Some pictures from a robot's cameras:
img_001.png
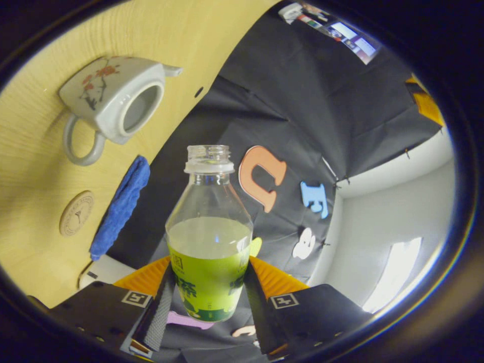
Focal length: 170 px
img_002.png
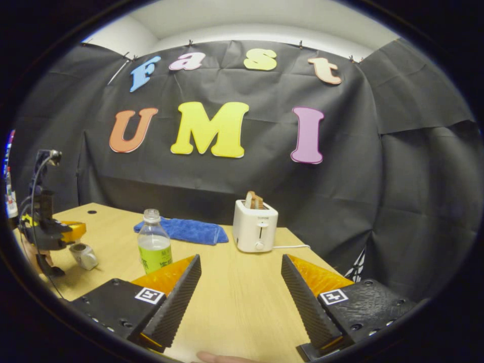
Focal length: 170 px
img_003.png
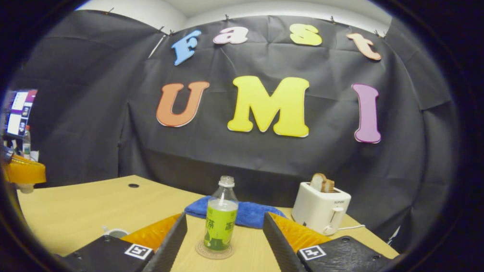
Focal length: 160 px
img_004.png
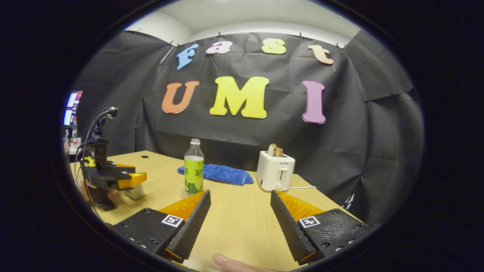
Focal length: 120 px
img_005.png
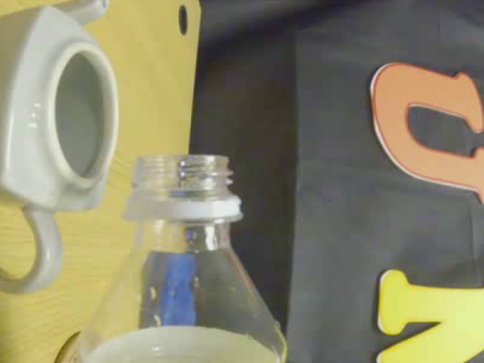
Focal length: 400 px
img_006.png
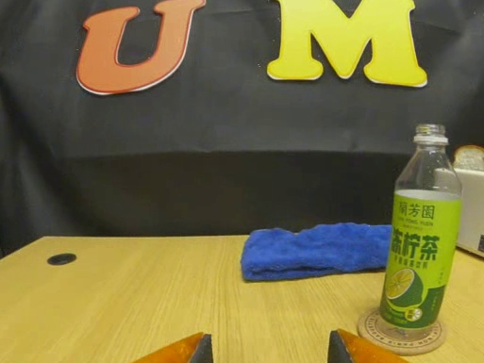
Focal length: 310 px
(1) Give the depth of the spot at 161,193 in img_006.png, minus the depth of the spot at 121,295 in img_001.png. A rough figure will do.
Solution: 52 centimetres
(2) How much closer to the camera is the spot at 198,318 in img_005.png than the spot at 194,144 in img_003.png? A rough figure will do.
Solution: 65 centimetres
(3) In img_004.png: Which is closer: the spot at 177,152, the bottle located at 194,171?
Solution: the bottle located at 194,171
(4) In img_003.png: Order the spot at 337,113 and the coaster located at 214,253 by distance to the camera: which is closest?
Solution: the coaster located at 214,253
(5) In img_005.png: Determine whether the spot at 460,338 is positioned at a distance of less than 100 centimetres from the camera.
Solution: yes
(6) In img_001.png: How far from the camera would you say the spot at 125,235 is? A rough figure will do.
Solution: 46 centimetres
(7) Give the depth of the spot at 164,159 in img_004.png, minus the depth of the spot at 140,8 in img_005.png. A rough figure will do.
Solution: 32 centimetres
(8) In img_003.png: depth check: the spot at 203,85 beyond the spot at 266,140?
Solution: yes
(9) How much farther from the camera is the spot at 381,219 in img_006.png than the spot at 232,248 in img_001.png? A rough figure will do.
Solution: 45 centimetres
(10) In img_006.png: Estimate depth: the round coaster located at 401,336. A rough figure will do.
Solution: 20 centimetres
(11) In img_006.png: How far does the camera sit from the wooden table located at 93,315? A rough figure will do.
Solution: 25 centimetres
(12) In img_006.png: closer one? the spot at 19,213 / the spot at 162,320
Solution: the spot at 162,320
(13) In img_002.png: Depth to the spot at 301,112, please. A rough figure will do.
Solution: 67 centimetres
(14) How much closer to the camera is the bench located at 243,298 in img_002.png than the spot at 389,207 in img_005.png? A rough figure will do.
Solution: 42 centimetres
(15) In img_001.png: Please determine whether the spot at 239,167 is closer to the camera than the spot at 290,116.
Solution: yes
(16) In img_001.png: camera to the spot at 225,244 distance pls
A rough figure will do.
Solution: 9 centimetres
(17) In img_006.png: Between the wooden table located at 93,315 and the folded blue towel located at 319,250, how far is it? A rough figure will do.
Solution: 30 centimetres
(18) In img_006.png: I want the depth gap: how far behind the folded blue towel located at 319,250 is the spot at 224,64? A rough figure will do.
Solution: 18 centimetres
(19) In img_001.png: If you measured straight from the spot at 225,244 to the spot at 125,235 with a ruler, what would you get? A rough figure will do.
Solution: 57 centimetres
